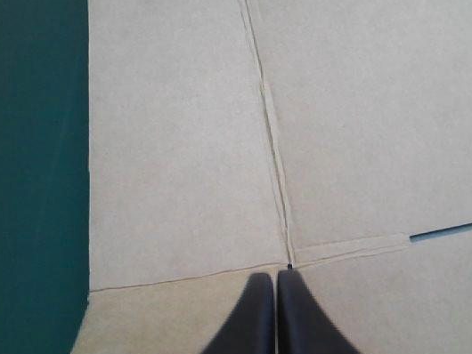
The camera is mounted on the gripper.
the teal-green cover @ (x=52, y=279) left-right relation to gripper: Left.
